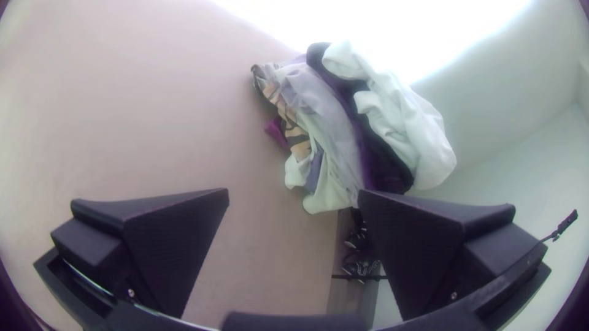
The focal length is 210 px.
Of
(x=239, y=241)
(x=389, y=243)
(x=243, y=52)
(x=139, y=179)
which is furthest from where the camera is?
(x=243, y=52)

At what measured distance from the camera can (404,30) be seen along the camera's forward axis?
0.59 m

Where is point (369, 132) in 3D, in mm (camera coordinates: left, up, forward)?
(-101, 11, 275)

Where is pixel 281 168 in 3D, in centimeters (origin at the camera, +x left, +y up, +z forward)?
(2.3, -4.6, 34.8)

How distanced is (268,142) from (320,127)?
0.10 metres

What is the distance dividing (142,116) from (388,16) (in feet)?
2.42

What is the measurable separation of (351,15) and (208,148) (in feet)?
2.04

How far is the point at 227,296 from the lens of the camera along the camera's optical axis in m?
0.21

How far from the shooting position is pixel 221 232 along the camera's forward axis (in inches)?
9.75

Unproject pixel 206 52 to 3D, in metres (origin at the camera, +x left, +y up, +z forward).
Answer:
(0.171, 0.171, 0.357)

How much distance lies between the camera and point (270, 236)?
285mm

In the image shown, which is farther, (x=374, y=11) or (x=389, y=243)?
(x=374, y=11)

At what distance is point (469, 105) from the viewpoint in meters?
0.71

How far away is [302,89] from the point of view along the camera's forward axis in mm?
305

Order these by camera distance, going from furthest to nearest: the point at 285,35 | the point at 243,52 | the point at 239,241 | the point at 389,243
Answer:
the point at 285,35
the point at 243,52
the point at 239,241
the point at 389,243

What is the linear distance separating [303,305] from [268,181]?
0.21m

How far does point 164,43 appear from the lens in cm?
30.6

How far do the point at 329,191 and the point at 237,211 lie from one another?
14.4 cm

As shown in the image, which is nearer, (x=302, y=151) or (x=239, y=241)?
(x=239, y=241)

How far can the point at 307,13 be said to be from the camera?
2.047 ft

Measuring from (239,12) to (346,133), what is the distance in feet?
1.43

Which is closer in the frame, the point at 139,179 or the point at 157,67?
the point at 139,179

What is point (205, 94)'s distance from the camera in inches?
12.62
